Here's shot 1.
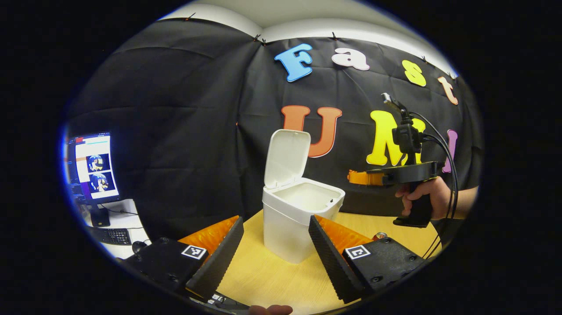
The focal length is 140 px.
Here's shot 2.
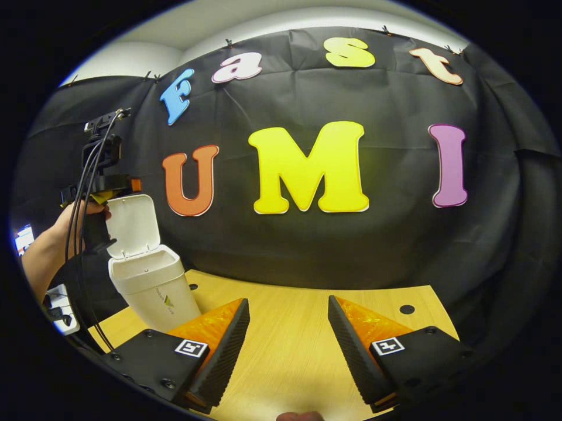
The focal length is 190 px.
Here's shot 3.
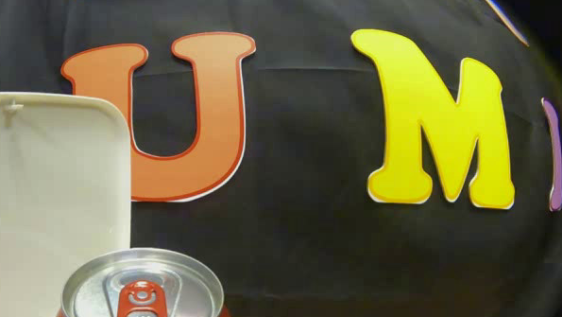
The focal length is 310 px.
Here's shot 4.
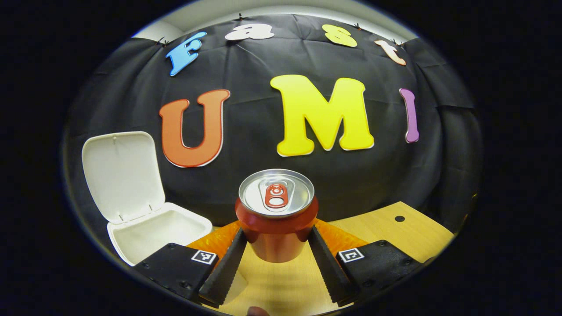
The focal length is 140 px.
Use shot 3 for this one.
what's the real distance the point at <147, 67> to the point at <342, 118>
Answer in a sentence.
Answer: The distance from the point at <147, 67> to the point at <342, 118> is 295 millimetres.
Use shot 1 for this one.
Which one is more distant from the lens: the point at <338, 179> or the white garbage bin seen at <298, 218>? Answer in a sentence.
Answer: Comparing how far the point at <338, 179> and the white garbage bin seen at <298, 218> are from the camera, the farther is the point at <338, 179>.
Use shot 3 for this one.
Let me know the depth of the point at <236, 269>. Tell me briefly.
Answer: The point at <236, 269> is at a depth of 410 millimetres.
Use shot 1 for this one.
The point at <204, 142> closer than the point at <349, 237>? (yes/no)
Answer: no
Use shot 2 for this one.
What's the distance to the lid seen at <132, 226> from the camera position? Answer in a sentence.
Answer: The range from the camera to the lid seen at <132, 226> is 450 millimetres.
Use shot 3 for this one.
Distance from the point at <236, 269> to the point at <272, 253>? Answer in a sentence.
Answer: The 3D distance between the point at <272, 253> and the point at <236, 269> comes to 59 millimetres.
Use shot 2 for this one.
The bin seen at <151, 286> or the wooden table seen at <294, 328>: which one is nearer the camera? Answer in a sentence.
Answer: Comparing the bin seen at <151, 286> and the wooden table seen at <294, 328>, the smaller distance from the camera belongs to the bin.
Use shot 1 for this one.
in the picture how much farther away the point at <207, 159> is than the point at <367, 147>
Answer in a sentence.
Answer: The point at <207, 159> is farther from the camera than the point at <367, 147> by 118 millimetres.
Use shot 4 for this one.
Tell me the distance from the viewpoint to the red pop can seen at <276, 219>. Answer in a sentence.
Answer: The red pop can seen at <276, 219> has a depth from the camera of 83 millimetres.
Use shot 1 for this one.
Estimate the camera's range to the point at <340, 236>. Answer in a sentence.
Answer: The image puts the point at <340, 236> at a depth of 93 millimetres.
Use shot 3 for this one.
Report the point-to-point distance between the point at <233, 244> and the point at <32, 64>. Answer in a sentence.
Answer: A straight line from the point at <233, 244> to the point at <32, 64> would be 498 millimetres long.
